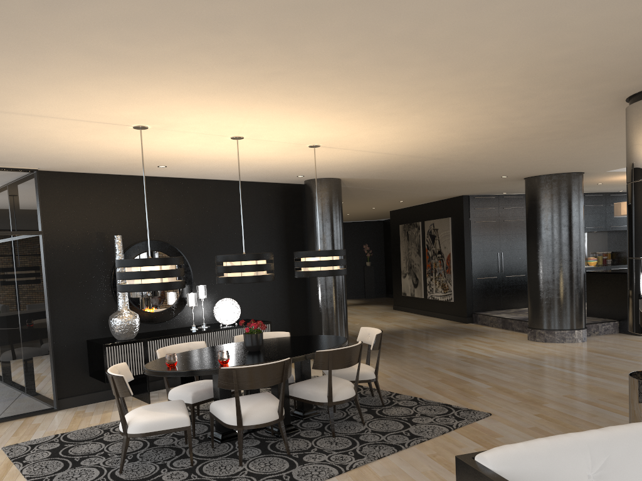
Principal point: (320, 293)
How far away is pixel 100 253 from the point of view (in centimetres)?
663

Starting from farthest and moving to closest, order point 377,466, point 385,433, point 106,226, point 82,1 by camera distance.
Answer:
point 106,226
point 385,433
point 377,466
point 82,1

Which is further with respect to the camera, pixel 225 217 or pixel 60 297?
pixel 225 217

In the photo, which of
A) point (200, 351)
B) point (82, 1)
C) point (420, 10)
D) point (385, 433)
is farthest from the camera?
point (200, 351)

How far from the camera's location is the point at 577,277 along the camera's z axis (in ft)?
29.2

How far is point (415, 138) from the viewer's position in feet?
18.0

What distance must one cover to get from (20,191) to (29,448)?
2.81 meters

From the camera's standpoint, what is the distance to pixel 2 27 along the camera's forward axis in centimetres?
251

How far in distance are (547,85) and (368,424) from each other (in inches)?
127

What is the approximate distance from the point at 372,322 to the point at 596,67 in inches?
376

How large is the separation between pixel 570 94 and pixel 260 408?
3.40m

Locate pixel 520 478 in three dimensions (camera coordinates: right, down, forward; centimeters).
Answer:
(80, 74, 221)

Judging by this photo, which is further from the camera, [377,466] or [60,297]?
[60,297]

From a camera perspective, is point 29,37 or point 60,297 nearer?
point 29,37

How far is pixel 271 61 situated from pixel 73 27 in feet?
3.39

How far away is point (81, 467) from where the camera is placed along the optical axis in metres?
4.46

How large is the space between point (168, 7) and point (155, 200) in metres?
4.88

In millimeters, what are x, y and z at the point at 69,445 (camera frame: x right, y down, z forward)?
(-2284, 1385, 5034)

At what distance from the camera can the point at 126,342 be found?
6.26 m

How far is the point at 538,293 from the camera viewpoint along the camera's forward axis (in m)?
9.14

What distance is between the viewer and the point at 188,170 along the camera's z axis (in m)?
6.74

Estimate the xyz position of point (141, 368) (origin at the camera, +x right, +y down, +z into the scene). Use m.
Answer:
(-2.07, 0.86, 6.36)

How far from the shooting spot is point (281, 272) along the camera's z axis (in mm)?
8325
